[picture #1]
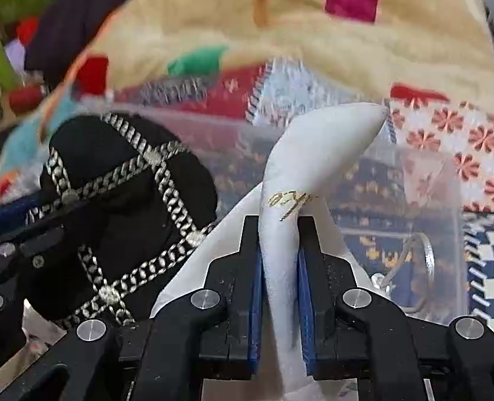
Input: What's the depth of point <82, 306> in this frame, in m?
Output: 0.141 metres
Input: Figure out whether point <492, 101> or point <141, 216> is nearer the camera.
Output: Point <141, 216>
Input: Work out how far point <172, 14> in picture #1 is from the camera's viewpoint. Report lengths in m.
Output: 0.579 metres
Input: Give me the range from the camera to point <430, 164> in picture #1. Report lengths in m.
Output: 0.195 metres
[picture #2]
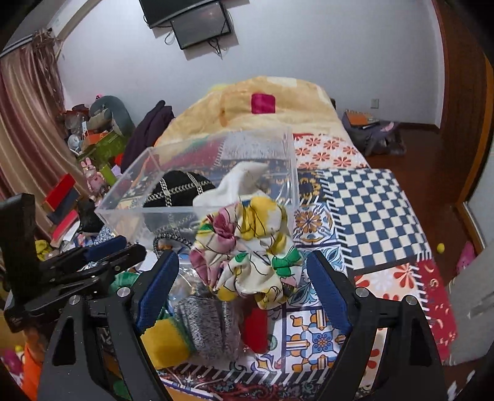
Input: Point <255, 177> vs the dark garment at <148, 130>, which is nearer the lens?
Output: Point <255, 177>
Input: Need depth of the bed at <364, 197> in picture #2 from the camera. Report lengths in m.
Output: 0.221 metres
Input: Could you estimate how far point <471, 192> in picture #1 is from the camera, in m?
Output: 0.313 metres
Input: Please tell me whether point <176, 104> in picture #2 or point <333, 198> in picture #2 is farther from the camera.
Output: Point <176, 104> in picture #2
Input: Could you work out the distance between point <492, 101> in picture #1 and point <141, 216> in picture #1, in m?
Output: 0.481 metres
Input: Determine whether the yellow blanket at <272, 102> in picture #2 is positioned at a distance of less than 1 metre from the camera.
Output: Yes
